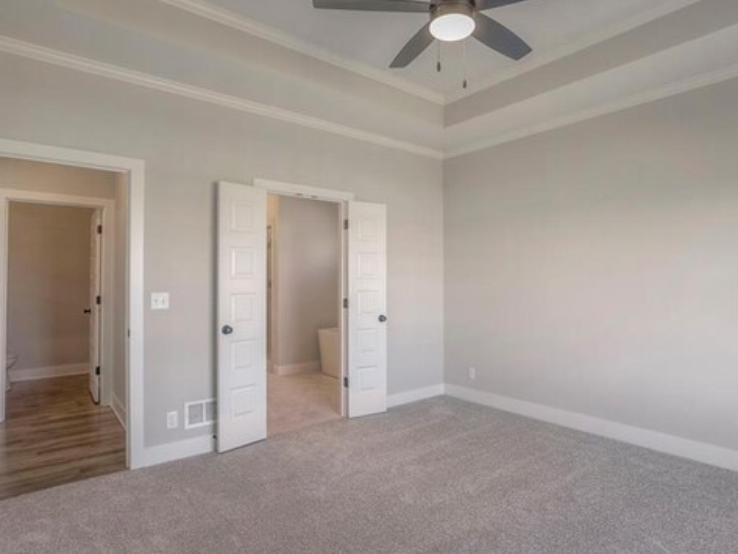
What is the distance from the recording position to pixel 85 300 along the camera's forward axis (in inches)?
273

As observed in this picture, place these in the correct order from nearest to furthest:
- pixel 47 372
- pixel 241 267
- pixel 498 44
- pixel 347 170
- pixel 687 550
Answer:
pixel 687 550 → pixel 498 44 → pixel 241 267 → pixel 347 170 → pixel 47 372

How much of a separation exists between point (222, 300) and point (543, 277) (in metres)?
2.91

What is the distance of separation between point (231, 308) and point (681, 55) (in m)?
3.75

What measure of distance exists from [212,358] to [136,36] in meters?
2.30

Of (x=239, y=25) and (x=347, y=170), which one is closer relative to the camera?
(x=239, y=25)

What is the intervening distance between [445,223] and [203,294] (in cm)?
285

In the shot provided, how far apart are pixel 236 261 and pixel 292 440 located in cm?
158

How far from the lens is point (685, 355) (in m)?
3.26

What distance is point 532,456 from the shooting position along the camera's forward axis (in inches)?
133

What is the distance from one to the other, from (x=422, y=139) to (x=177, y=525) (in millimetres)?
3977

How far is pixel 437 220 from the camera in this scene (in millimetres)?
5285

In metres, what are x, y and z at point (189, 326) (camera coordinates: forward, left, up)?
(3.64, 1.39, -0.39)

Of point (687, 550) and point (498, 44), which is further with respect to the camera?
point (498, 44)

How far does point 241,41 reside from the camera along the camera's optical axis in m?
3.22

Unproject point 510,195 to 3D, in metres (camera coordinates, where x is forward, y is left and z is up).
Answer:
(4.53, -1.47, 0.84)

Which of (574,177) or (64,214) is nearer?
(574,177)

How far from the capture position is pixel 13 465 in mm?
3530

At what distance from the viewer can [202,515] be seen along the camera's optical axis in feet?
8.86

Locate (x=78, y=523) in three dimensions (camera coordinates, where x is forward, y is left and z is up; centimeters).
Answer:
(266, 162, -138)

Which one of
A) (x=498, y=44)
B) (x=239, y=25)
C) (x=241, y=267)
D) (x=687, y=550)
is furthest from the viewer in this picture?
(x=241, y=267)

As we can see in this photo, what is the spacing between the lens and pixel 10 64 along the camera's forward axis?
120 inches

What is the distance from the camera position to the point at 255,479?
3.15 meters
